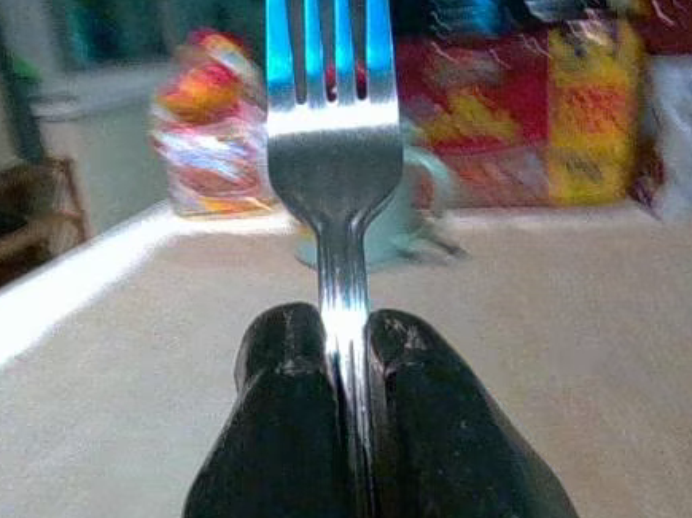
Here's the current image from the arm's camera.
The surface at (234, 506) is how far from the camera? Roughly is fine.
Around 0.06 m.

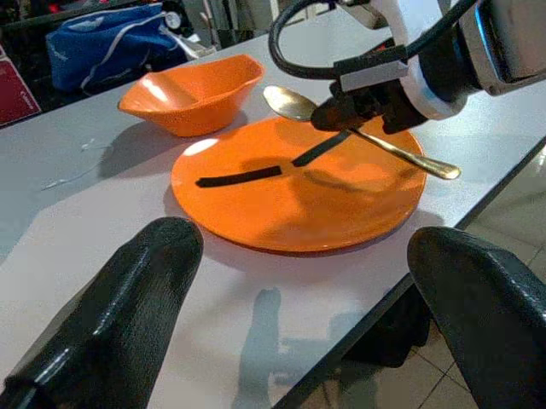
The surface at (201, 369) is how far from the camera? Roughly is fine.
Around 0.19 m.

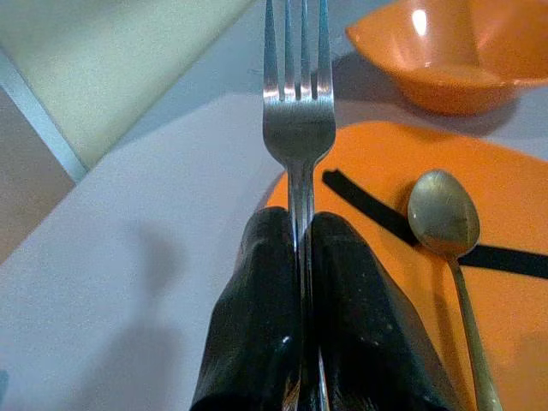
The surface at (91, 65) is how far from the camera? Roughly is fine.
Around 0.30 m.

